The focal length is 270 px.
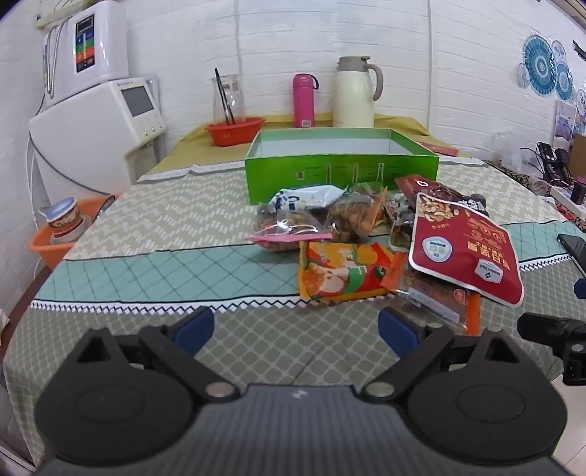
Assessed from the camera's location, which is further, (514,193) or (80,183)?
(80,183)

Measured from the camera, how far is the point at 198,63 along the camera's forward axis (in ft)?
2.289

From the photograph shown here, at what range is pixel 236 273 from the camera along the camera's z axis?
0.256 meters

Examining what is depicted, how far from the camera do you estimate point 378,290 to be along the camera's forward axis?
22.0 centimetres

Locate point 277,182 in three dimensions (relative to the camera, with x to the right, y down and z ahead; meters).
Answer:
(-0.032, -0.081, 0.357)

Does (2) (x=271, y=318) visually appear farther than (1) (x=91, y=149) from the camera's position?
No

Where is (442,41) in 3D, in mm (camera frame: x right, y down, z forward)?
(510, -732, 683)

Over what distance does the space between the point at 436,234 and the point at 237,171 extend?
395mm

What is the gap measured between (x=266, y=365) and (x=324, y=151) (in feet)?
1.512

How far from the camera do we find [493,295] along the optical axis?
203mm

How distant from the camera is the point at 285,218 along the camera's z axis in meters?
0.270

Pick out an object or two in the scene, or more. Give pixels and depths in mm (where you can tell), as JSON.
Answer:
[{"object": "red bowl", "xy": [234, 130], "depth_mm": 677}, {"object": "big red nut pouch", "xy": [462, 249], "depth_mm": 213}, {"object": "cream thermos", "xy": [353, 95], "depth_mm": 707}, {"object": "orange bin", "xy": [51, 252]}, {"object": "pink bottle", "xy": [304, 99], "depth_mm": 740}, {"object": "open green box", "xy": [341, 168], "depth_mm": 352}]

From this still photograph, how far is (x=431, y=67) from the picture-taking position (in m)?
0.746

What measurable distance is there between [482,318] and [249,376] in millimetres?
192

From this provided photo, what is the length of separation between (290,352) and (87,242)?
0.350 meters

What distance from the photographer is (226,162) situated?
22.54 inches

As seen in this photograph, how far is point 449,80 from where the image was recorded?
76.9 cm

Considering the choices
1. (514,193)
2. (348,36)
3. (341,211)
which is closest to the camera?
(341,211)
